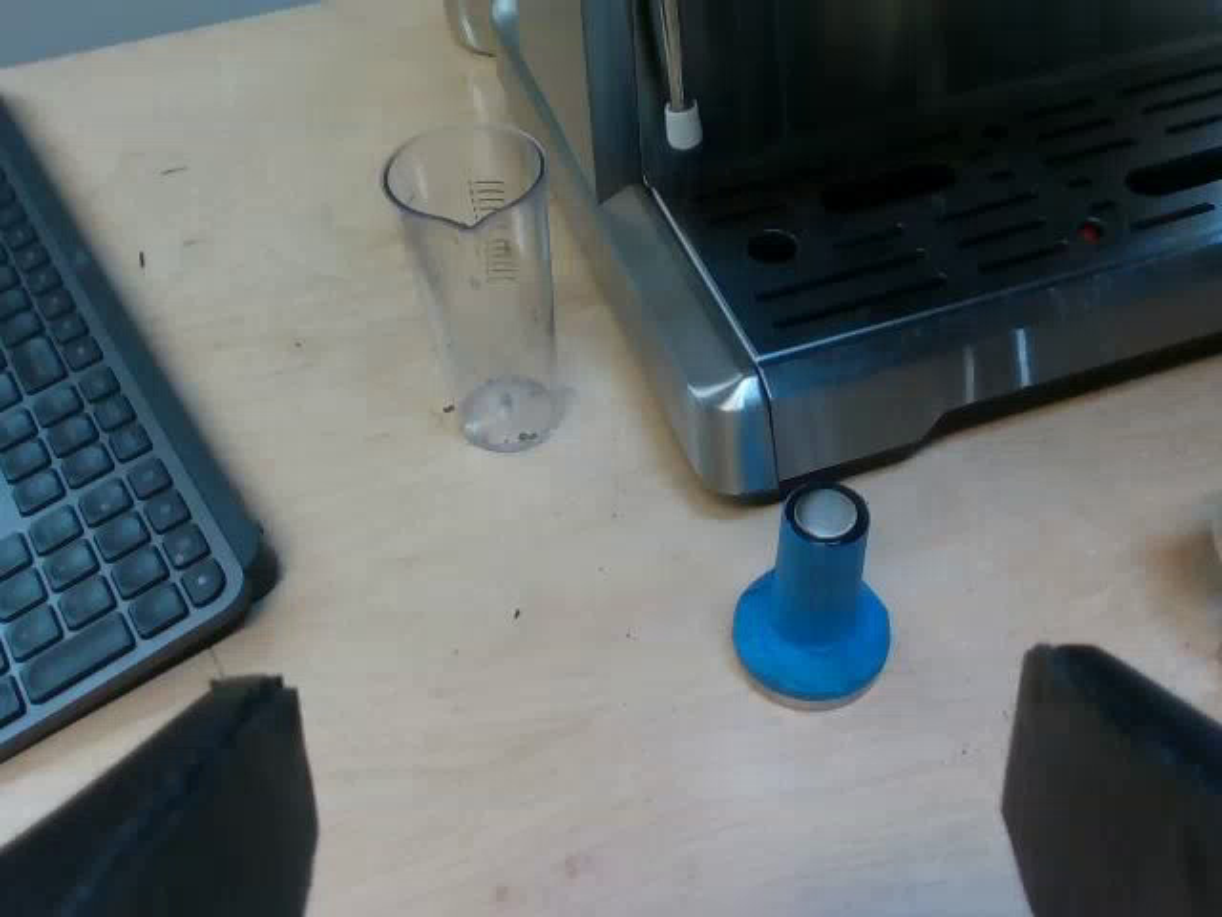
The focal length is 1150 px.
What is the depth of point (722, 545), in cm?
41.2
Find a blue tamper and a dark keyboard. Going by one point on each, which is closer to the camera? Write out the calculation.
Blue tamper: at (818, 610), depth ≈ 34.6 cm
Dark keyboard: at (86, 497), depth ≈ 41.9 cm
Depths: 34.6 < 41.9
Answer: blue tamper
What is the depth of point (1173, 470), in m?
0.424
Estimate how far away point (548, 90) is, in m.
0.498
